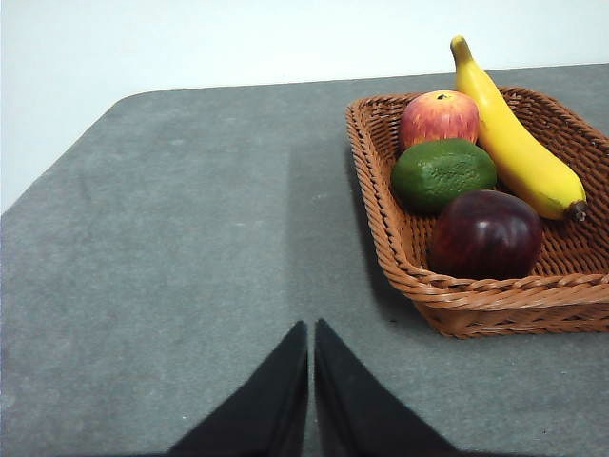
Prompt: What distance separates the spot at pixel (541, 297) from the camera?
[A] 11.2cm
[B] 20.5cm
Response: [B]

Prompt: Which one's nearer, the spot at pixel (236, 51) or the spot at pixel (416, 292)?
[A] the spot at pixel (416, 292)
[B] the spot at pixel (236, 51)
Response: [A]

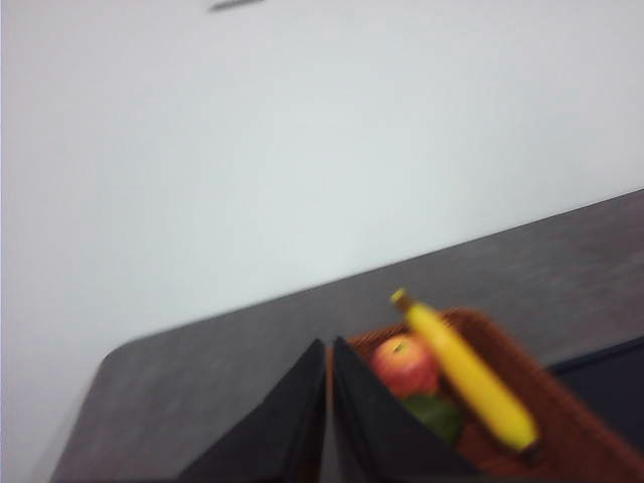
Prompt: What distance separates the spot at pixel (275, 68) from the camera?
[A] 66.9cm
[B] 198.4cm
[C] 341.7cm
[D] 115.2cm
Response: [A]

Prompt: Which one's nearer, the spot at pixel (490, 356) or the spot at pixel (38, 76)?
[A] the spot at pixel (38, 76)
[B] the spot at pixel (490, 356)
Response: [B]

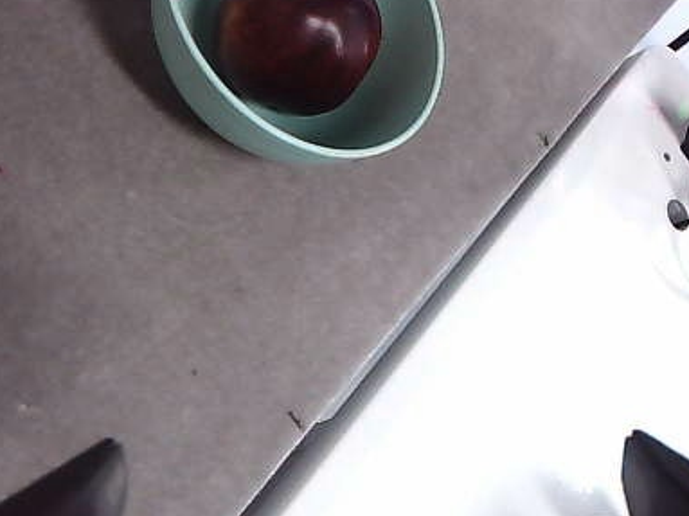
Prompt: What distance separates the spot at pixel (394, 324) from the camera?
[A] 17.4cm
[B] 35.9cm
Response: [B]

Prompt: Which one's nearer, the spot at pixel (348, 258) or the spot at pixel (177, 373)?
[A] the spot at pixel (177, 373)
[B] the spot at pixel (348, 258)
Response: [A]

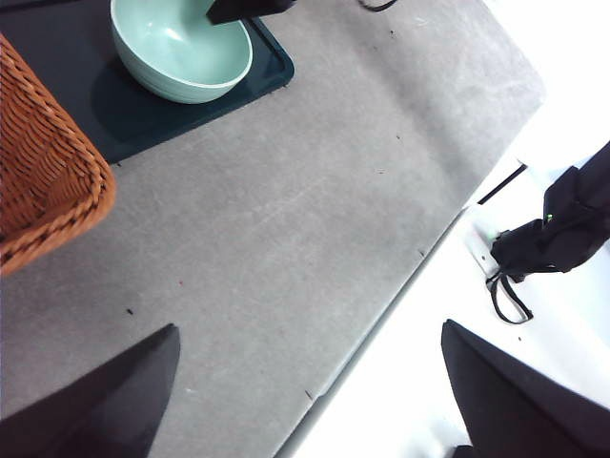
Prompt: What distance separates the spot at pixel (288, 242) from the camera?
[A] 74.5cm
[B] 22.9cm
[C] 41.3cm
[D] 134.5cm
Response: [C]

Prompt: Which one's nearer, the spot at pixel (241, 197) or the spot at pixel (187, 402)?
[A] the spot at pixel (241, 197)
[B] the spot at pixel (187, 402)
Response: [B]

